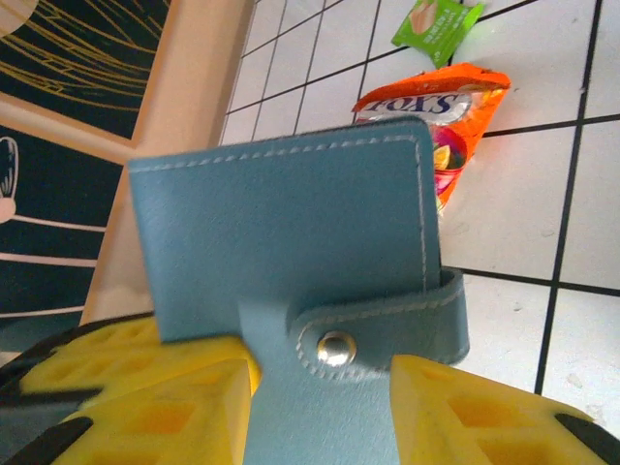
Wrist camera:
If I drew a straight line from point (463, 341) to point (371, 374), how long would it be?
A. 1.9 inches B. 1.0 inches
B
If I drew a straight line from point (162, 221) to point (538, 291), how long would it be?
A. 5.3 inches B. 8.6 inches C. 3.3 inches D. 14.0 inches
B
If I drew a straight line from point (280, 372) to point (264, 400), how long would it be? Report lengths in inches.
0.4 inches
What is the depth value of point (162, 221)?
A. 2.6 inches B. 3.8 inches
B
Can you see whether point (463, 341) or point (538, 291) is farther from the camera?
A. point (538, 291) B. point (463, 341)
A
How much distance separates the camera from point (280, 372)?
A. 13.6 inches B. 7.4 inches C. 4.1 inches
C
